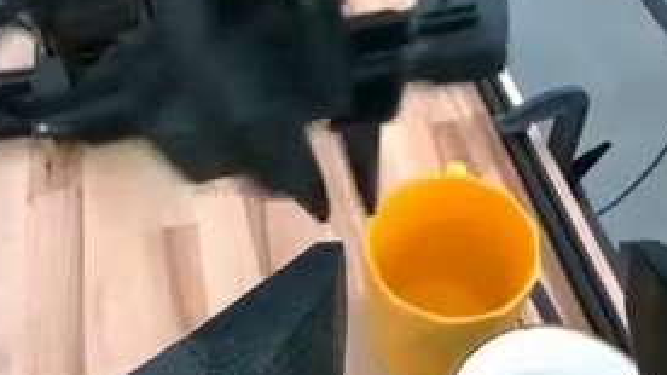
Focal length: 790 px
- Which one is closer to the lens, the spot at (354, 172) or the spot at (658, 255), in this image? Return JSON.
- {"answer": "spot at (658, 255)"}
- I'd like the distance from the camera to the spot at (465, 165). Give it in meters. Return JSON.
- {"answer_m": 0.743}
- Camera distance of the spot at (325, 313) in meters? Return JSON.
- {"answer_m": 0.089}
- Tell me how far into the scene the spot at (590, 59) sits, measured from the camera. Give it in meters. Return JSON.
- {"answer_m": 2.135}
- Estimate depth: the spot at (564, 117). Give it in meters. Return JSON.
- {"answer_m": 0.751}
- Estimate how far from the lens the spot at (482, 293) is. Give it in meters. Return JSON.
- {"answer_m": 0.438}
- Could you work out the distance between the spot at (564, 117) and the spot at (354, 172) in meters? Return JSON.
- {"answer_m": 0.457}
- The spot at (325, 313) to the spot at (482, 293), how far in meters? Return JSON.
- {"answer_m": 0.362}
